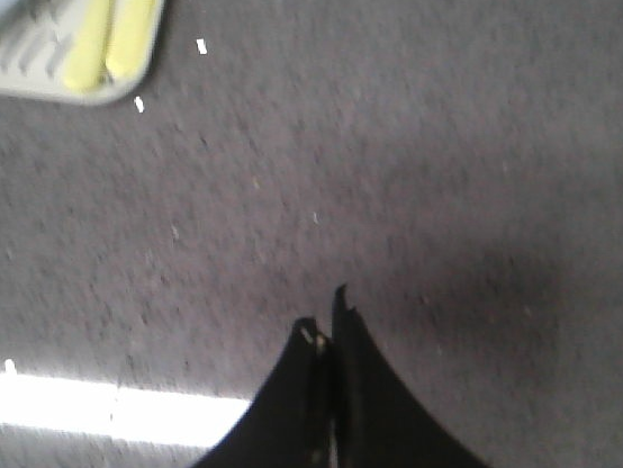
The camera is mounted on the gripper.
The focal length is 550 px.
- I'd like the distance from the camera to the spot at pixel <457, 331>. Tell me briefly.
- Its depth is about 328 millimeters.
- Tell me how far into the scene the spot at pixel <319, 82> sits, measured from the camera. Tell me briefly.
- The spot at pixel <319, 82> sits about 349 millimeters away.
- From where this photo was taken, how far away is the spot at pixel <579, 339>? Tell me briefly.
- It's 329 millimeters away.
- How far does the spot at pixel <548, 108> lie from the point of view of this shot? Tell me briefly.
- Its depth is about 350 millimeters.
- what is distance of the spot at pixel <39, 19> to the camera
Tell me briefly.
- Roughly 347 millimeters.
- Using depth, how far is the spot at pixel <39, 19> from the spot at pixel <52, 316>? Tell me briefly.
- approx 184 millimeters
